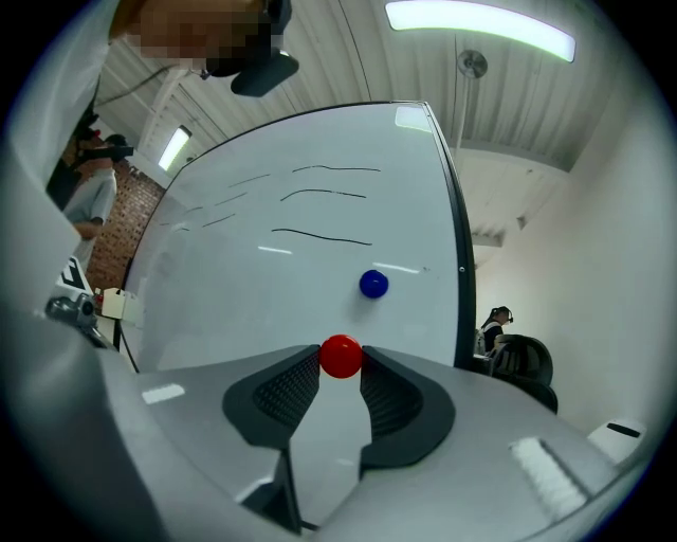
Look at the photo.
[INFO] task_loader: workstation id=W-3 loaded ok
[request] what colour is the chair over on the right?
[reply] The chair is black.
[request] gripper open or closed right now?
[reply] Partly open, holding something.
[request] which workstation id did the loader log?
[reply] W-3
[request] What's the camera-distance offset of pixel [193, 260] beyond the blue magnet at [373, 283]? Round it. Reply in plain English.
[reply] 9 cm.
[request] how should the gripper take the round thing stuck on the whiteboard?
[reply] Grip its sides, pull straight off.
[request] How far is the blue magnet at [373, 283] located from pixel [330, 204]? Round it. Reply in plain English.
[reply] My estimate is 12 cm.
